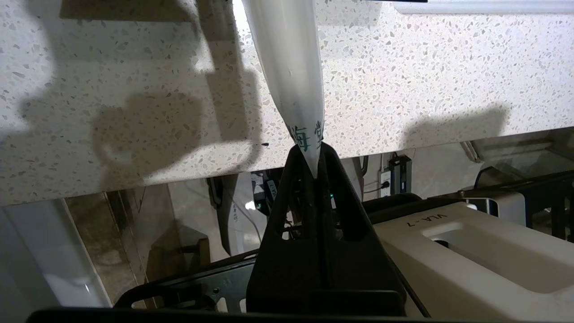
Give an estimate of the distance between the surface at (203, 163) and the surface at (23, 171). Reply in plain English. The distance is about 12.6 centimetres.
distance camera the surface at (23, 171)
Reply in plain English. The camera is 21.2 centimetres from the surface at (23, 171).
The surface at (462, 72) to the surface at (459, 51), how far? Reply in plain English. About 2.1 centimetres apart.
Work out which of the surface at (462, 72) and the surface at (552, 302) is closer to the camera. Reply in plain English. The surface at (552, 302) is nearer the lens.
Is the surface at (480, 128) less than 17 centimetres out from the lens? No.
